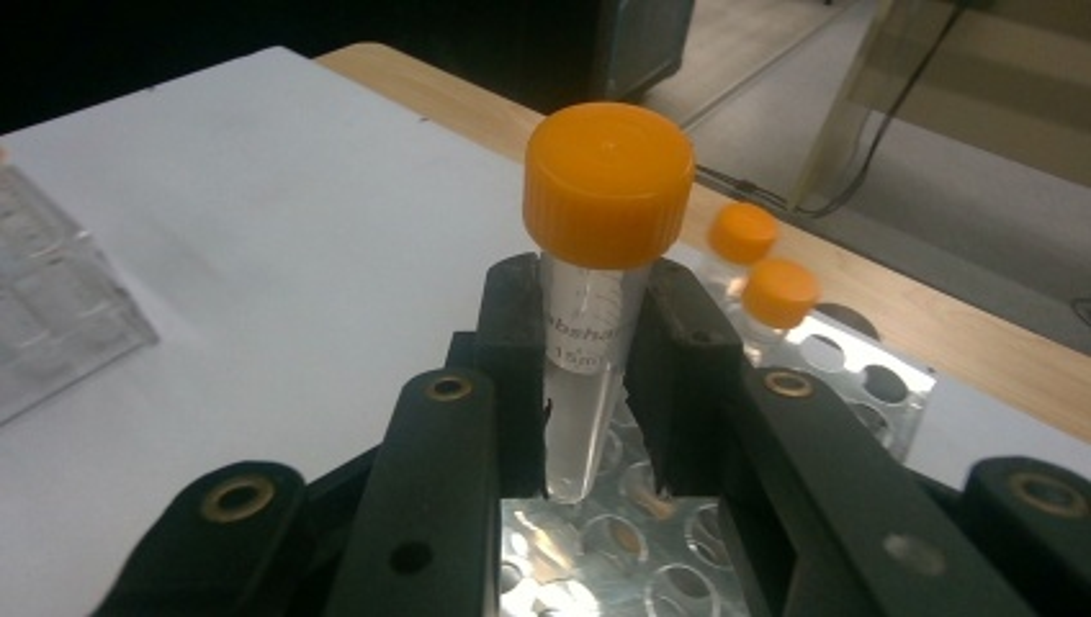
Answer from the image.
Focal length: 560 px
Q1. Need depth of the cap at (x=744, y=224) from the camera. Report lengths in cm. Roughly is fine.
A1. 18

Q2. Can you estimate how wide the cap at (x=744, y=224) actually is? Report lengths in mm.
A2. 18

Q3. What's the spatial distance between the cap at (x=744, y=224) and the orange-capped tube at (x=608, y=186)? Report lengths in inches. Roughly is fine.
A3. 5

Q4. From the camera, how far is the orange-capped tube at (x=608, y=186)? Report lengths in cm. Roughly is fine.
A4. 6

